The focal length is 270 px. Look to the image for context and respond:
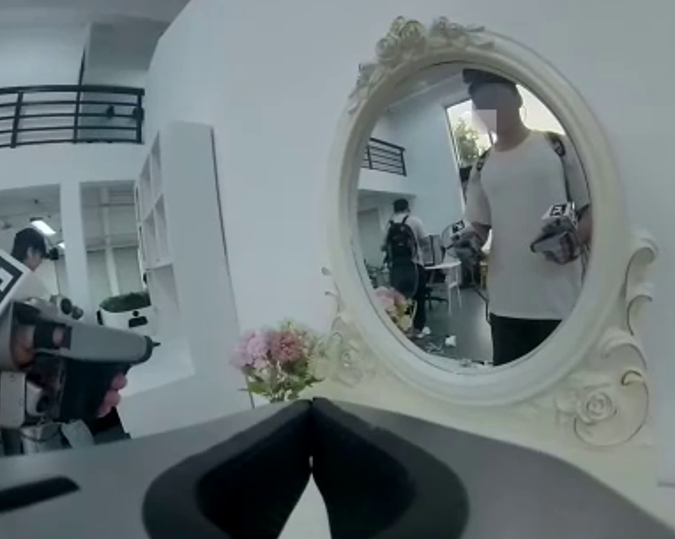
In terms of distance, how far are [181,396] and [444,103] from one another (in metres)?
1.318

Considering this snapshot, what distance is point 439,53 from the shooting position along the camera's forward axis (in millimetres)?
361

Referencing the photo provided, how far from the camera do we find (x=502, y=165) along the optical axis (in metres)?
0.383

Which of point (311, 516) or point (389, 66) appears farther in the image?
point (389, 66)

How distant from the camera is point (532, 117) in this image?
329mm

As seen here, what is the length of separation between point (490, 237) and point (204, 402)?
123.2 cm

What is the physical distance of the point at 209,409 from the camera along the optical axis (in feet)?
3.436

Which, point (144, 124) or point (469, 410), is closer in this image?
point (469, 410)

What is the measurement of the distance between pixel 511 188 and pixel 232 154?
0.972 meters

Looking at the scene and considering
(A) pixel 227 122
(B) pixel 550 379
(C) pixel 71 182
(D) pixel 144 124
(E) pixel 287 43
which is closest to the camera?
(B) pixel 550 379

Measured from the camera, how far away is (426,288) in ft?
1.695

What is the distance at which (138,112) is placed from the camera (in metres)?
2.535

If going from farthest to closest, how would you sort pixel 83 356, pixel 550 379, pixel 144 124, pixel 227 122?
pixel 144 124 > pixel 227 122 > pixel 550 379 > pixel 83 356

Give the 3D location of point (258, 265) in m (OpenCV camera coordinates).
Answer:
(-0.281, -0.013, 0.925)

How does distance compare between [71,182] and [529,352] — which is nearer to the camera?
[529,352]

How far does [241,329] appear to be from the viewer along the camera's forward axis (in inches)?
45.67

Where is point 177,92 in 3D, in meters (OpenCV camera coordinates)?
(-1.090, -1.247, 1.463)

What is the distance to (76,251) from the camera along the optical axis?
202.0cm

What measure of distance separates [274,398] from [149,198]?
4.438ft

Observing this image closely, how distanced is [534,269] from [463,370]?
0.218 metres

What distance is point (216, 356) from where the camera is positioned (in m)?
1.092

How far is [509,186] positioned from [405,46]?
299 mm

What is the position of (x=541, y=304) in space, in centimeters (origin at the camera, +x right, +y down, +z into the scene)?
(32.4, 5.5, 37.0)
